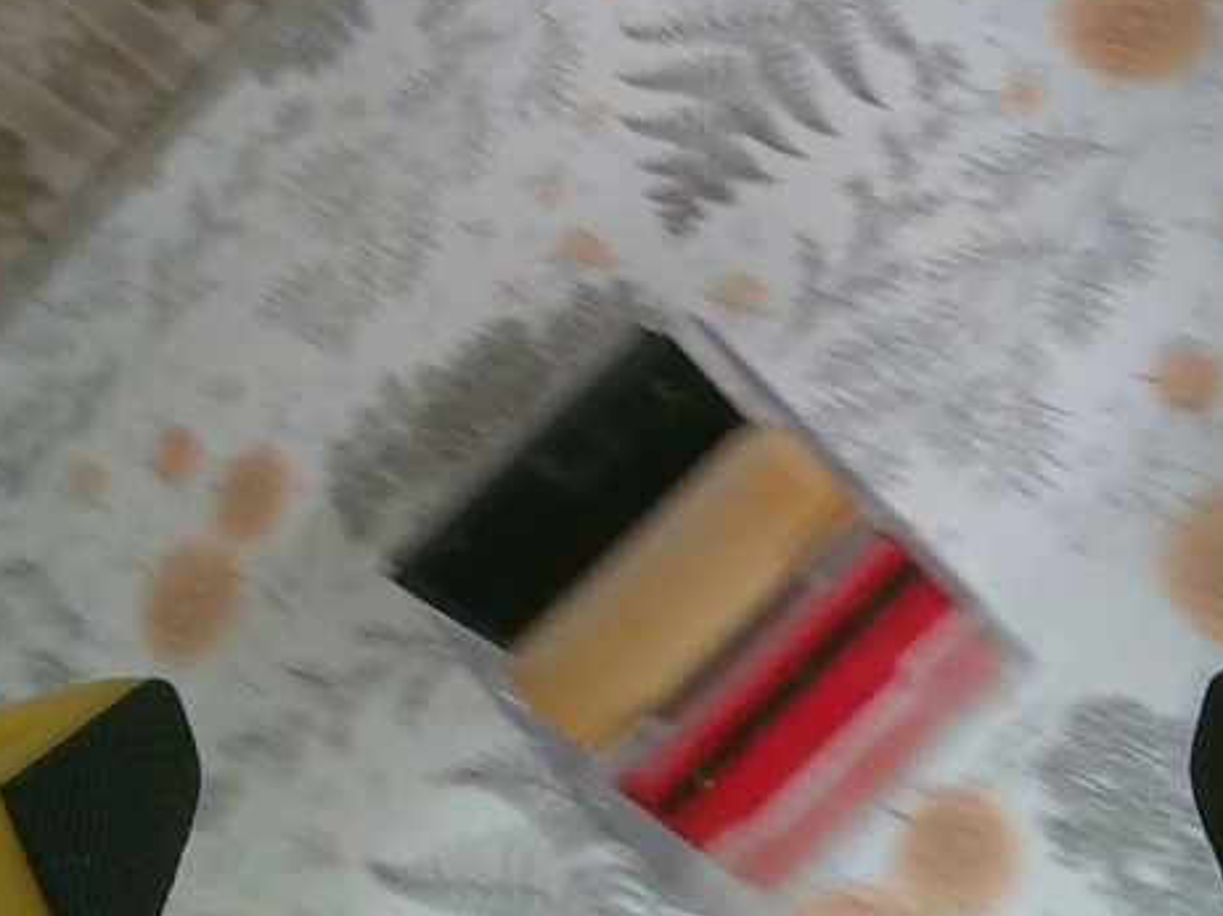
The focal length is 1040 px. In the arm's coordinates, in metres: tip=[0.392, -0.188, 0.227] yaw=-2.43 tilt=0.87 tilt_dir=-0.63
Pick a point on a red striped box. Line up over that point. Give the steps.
Red striped box: pixel (859, 700)
Going straight down, the gripper lands at: (884, 749)
Error right in the image ≈ -0.004 m
Error up in the image ≈ 0.011 m
Image right, in the arm's axes = (cos(yaw), sin(yaw)) = (cos(-2.43), sin(-2.43)) = (-0.757, -0.653)
Image up, in the arm's axes = (-sin(yaw), cos(yaw)) = (0.653, -0.757)
Move = error right · image right + error up · image up = -0.004 · (-0.757, -0.653) + 0.011 · (0.653, -0.757) = (0.010, -0.006) m
Target = tip + move = (0.392, -0.188) + (0.010, -0.006) = (0.402, -0.194) m
Distance to move = √(0.010² + (-0.006)²) = 0.012 m
Already lined up (within 0.02 m)? 0.012 < 0.02, so yes
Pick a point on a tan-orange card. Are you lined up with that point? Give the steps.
Tan-orange card: pixel (679, 581)
Going straight down, the gripper lands at: (884, 749)
Error right in the image ≈ -0.043 m
Error up in the image ≈ 0.039 m
Image right, in the arm's axes = (cos(yaw), sin(yaw)) = (cos(-2.43), sin(-2.43)) = (-0.757, -0.653)
Image up, in the arm's axes = (-sin(yaw), cos(yaw)) = (0.653, -0.757)
Move = error right · image right + error up · image up = -0.043 · (-0.757, -0.653) + 0.039 · (0.653, -0.757) = (0.058, -0.001) m
Target = tip + move = (0.392, -0.188) + (0.058, -0.001) = (0.450, -0.189) m
Distance to move = √(0.058² + (-0.001)²) = 0.058 m
Lined up (within 0.02 m)? 0.058 ≥ 0.02, so no
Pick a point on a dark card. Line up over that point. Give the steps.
Dark card: pixel (567, 491)
Going straight down, the gripper lands at: (884, 749)
Error right in the image ≈ -0.068 m
Error up in the image ≈ 0.061 m
Image right, in the arm's axes = (cos(yaw), sin(yaw)) = (cos(-2.43), sin(-2.43)) = (-0.757, -0.653)
Image up, in the arm's axes = (-sin(yaw), cos(yaw)) = (0.653, -0.757)
Move = error right · image right + error up · image up = -0.068 · (-0.757, -0.653) + 0.061 · (0.653, -0.757) = (0.091, -0.002) m
Target = tip + move = (0.392, -0.188) + (0.091, -0.002) = (0.483, -0.190) m
Distance to move = √(0.091² + (-0.002)²) = 0.091 m
Already lined up (within 0.02 m)? 0.091 ≥ 0.02, so no
